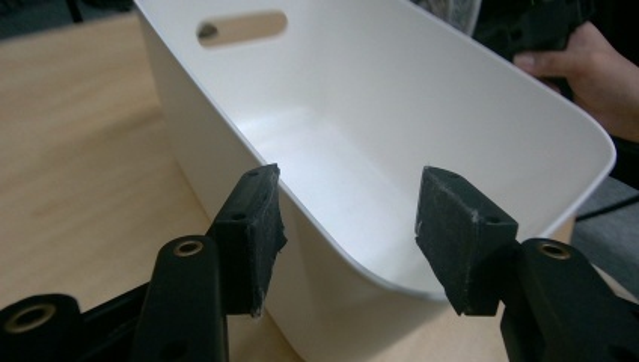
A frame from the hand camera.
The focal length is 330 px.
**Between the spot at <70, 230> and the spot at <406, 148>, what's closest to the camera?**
the spot at <70, 230>

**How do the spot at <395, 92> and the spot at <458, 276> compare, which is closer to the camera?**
the spot at <458, 276>

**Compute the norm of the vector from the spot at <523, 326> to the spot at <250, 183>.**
7.2 cm

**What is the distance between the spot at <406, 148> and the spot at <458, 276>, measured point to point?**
22.5 cm

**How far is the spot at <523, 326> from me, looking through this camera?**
6.8 cm

